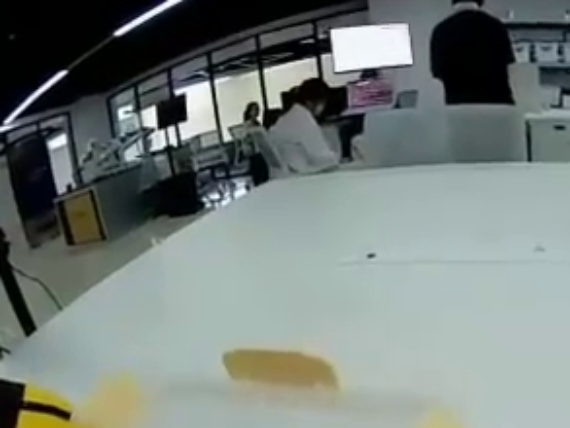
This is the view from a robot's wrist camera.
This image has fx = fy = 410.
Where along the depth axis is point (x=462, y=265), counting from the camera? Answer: 42.2 centimetres
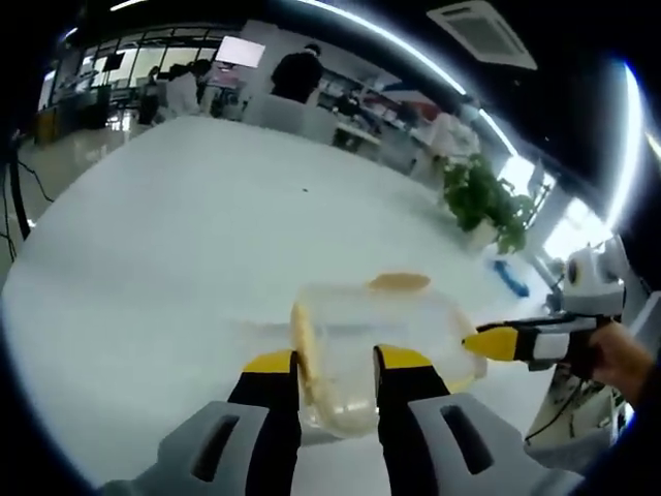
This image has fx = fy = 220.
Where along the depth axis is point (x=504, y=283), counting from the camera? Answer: 55.9 centimetres
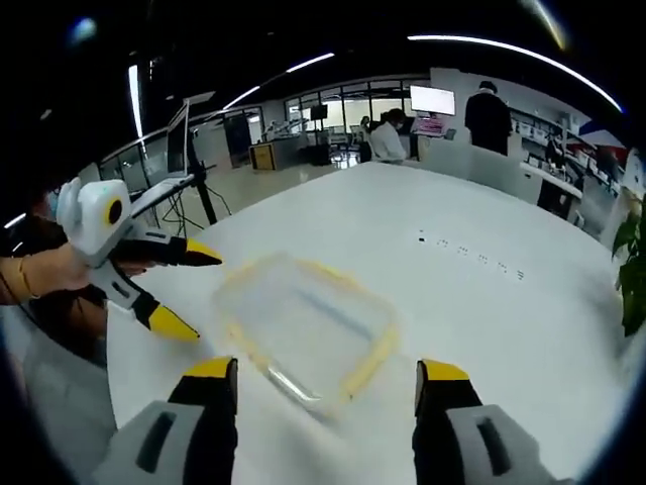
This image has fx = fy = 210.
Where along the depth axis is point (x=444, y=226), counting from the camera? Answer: 40.4 centimetres
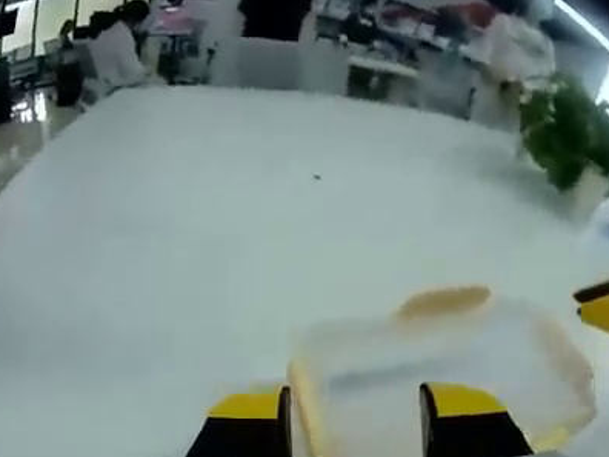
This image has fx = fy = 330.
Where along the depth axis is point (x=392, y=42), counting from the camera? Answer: 414.1 centimetres
